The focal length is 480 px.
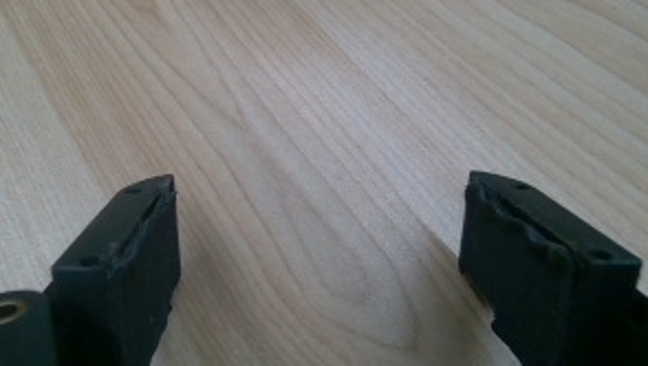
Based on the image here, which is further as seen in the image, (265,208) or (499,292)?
(265,208)

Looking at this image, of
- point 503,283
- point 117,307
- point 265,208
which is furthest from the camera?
point 265,208

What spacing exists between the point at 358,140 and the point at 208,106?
4.1 centimetres

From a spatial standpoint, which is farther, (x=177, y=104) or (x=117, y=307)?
(x=177, y=104)

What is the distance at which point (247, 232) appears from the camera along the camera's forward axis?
0.358 feet

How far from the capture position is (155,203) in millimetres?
77

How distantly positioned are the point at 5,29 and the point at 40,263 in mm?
79

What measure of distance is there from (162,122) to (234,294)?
50 millimetres

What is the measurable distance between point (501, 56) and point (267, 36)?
68 mm

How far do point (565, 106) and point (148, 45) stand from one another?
0.118m

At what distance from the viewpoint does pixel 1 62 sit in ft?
0.420

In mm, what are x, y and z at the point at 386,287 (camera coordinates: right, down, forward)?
(13, 23, 106)

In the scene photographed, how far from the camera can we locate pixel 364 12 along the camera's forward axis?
148mm

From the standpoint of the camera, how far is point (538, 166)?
12.5 centimetres

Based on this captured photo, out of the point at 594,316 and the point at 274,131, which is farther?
the point at 274,131

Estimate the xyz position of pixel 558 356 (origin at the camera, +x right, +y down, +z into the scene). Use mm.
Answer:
(32, 24, 69)

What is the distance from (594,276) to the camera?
6.5cm

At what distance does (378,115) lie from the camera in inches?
5.06

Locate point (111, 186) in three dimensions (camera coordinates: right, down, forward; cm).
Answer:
(-5.2, 0.1, 11.2)

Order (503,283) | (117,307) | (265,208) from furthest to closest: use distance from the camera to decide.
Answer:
(265,208), (503,283), (117,307)

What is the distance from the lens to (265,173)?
117mm

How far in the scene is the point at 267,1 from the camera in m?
0.147

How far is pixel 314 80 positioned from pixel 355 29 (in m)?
0.024
